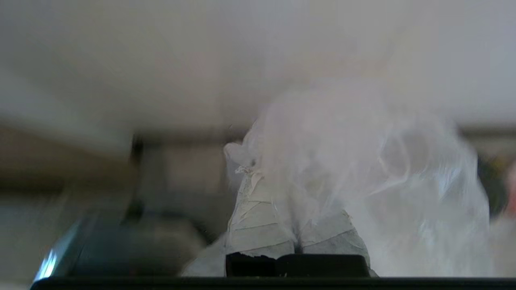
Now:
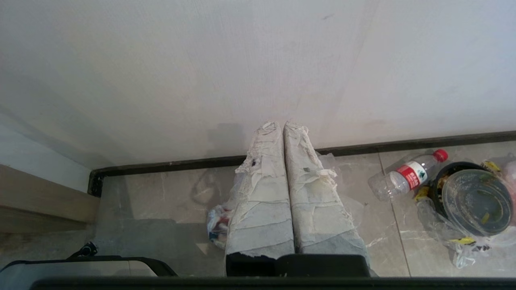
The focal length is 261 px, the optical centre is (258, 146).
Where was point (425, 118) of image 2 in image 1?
[455, 103]
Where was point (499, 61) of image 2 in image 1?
out of view
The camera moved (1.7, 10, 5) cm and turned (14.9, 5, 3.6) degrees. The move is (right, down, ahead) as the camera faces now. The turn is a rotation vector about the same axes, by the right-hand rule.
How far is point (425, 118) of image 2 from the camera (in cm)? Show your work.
Match in image 1: (455, 103)
Lens distortion: small
Without the rotation = (455, 103) rotated by (-14.9, -5, -3.6) degrees = (418, 161)
Parallax in y = 161 − 118 = 43 px
Pixels from centre = 161 − 146 = 15 px
Depth = (focal length × move down − pixels from centre × move ahead) ÷ parallax = (261 × 10 − 15 × 5) ÷ 43 = (2610 − 75) ÷ 43 = 2535 ÷ 43 = 59.0 cm
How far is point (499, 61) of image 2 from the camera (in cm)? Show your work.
Match in image 1: out of view, so can't triangulate
Depth by eye ≈ 43.2 cm
